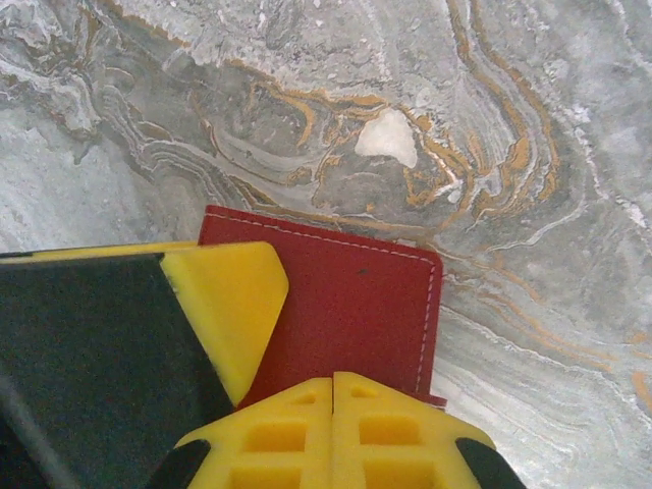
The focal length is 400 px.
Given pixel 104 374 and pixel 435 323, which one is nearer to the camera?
pixel 104 374

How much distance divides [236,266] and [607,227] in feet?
0.356

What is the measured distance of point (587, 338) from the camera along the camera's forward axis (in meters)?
0.122

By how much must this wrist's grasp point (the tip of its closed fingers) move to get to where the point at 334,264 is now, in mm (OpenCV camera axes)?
(1, -30, 28)

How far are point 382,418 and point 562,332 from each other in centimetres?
8.2

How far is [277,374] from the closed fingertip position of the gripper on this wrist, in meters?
0.035

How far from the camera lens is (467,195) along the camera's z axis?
128mm

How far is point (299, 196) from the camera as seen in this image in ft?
0.474

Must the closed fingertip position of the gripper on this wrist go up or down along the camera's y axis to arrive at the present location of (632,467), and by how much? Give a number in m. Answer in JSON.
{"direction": "down", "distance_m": 0.033}

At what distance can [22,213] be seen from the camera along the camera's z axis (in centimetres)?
18.2

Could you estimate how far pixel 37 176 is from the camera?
178mm

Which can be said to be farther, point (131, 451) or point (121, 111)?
point (121, 111)

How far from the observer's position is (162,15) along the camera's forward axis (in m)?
0.155

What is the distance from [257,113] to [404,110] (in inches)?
2.12

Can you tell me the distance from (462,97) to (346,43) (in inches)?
1.71

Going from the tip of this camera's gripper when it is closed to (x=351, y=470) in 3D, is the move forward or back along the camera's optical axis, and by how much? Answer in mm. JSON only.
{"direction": "back", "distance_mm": 38}

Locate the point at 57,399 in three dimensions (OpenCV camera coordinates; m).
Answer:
(-0.046, 0.026, 0.067)

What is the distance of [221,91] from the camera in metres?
0.150

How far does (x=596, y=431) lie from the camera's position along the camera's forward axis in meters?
0.123

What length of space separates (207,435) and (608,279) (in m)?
0.120

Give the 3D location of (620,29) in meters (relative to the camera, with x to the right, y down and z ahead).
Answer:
(0.084, -0.062, 0.113)

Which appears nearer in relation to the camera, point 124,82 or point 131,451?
point 131,451

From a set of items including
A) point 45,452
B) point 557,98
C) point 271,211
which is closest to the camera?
point 45,452

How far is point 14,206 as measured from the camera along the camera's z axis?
0.602 ft

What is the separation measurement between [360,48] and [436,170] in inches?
1.94

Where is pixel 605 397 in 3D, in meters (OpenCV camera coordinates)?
(0.086, 0.047, 0.121)

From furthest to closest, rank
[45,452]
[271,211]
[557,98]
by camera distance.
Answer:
[271,211], [557,98], [45,452]
